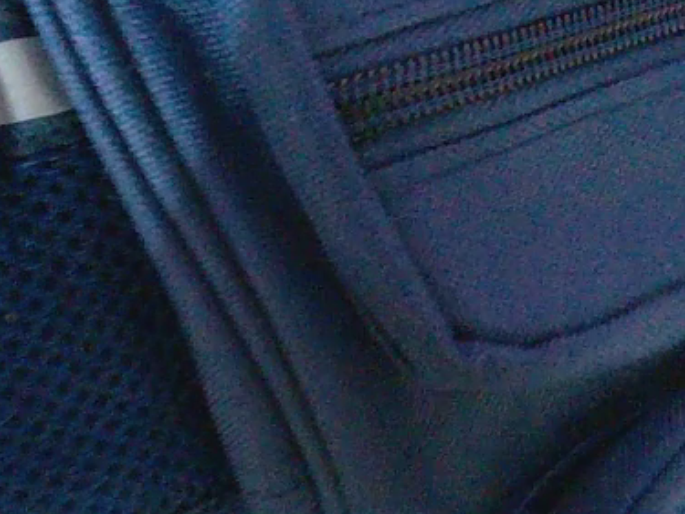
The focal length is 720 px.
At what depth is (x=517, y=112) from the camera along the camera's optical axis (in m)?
0.099

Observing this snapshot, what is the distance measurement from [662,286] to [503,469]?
0.038 meters

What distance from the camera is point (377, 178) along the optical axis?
8.9 cm

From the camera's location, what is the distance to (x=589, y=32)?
106 mm

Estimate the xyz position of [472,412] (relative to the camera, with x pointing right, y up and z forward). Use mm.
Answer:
(20, -24, 108)

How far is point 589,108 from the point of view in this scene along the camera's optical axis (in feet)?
0.344

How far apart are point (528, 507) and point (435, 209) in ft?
0.185

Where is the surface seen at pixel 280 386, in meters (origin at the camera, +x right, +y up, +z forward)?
(-0.008, -0.017, 0.092)

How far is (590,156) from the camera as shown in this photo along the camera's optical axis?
4.15 inches

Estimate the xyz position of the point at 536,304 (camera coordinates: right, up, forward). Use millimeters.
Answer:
(27, -7, 100)

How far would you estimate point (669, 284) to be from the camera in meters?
0.109

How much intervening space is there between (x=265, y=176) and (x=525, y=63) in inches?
1.54

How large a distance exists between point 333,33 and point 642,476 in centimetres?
7.9

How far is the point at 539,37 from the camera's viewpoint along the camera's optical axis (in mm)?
101

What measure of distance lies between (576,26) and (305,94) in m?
0.044

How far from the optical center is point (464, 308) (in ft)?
0.312

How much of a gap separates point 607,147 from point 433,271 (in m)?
0.035

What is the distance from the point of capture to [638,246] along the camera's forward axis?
0.109 metres
